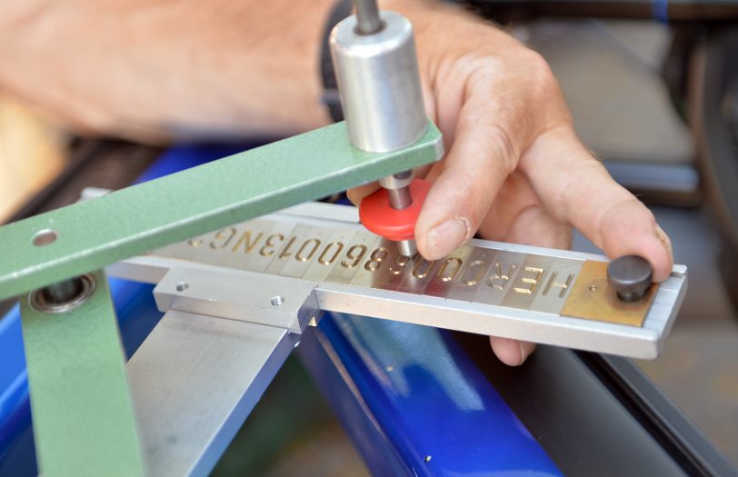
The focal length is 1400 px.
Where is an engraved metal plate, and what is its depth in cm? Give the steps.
Location: (438, 285)
Edges: (115, 267), (670, 317)
Apparent size = sqrt((670 - 115)^2 + (317 - 267)^2) = 557 px
Real size: about 21.2 cm
Distance from the camera = focal length * real size / apparent size = 1400 * 21.2 / 557 = 53.3 cm
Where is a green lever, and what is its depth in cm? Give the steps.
Location: (79, 390)
Edges: (86, 277), (94, 475)
Apparent size = sqrt((94 - 86)^2 + (475 - 277)^2) = 198 px
Real size: about 6.9 cm
Distance from the camera = focal length * real size / apparent size = 1400 * 6.9 / 198 = 48.8 cm
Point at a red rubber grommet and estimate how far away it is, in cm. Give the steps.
Location: (391, 216)
Edges: (364, 225), (430, 189)
Apparent size = sqrt((430 - 364)^2 + (225 - 189)^2) = 75 px
Real size: about 2.9 cm
Distance from the camera = focal length * real size / apparent size = 1400 * 2.9 / 75 = 54.1 cm
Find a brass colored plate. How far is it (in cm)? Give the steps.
Location: (603, 299)
Edges: (572, 288), (646, 313)
Apparent size = sqrt((646 - 572)^2 + (313 - 288)^2) = 78 px
Real size: about 2.9 cm
Distance from the camera = focal length * real size / apparent size = 1400 * 2.9 / 78 = 52.1 cm
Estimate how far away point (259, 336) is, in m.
0.533
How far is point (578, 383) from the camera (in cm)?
54.8
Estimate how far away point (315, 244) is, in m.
0.571
